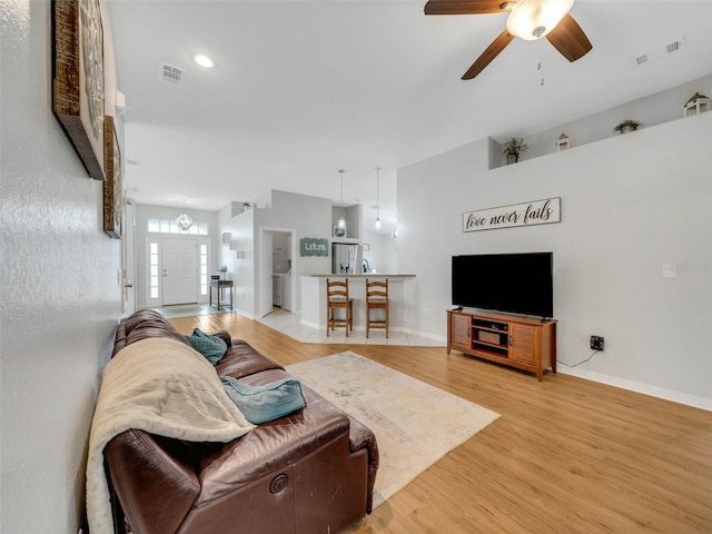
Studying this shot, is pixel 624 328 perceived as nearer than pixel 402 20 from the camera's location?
No

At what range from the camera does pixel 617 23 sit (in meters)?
2.05

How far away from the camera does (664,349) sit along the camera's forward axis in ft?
8.46

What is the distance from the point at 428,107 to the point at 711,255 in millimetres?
2815

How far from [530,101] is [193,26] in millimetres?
3176

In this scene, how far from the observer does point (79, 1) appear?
75cm

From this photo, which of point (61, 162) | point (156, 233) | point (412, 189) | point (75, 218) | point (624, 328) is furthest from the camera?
point (156, 233)

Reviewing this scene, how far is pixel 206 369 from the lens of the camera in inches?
52.6

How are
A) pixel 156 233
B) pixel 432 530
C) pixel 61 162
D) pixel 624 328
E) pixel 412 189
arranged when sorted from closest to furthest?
1. pixel 61 162
2. pixel 432 530
3. pixel 624 328
4. pixel 412 189
5. pixel 156 233

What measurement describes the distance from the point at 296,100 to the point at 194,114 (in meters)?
1.21

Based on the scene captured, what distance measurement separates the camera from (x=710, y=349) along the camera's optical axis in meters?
2.37

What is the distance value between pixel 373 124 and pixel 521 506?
3.61 metres

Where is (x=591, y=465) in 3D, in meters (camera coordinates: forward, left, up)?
(1.73, -1.44, -1.21)

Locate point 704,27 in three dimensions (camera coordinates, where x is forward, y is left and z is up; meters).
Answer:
(2.08, -2.56, 1.76)

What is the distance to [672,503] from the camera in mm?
1477

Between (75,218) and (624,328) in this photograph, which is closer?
(75,218)

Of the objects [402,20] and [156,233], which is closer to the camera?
[402,20]

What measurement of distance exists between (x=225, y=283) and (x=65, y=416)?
7269mm

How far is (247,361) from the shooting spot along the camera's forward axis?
223 cm

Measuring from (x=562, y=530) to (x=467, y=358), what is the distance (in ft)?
7.47

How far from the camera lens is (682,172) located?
8.16ft

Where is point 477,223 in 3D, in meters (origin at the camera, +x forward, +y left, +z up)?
(3.88, -1.67, 0.60)

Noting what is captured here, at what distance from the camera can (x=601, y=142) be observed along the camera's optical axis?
9.52 ft
